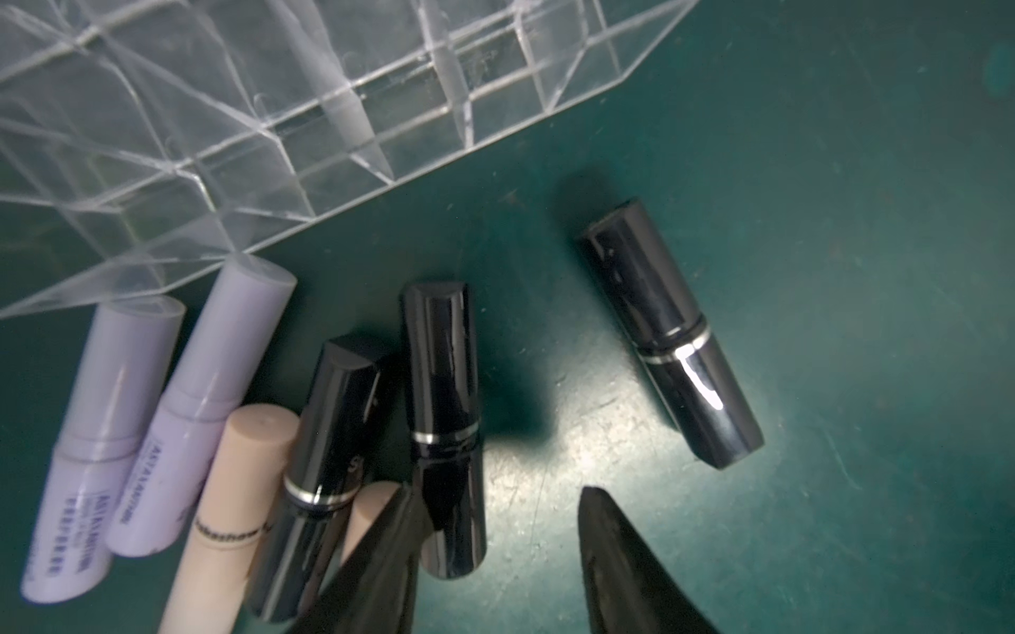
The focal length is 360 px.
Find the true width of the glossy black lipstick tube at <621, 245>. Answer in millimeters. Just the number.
19
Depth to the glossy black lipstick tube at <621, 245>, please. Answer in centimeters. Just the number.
9.1
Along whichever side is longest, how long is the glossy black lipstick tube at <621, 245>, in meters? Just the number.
0.072
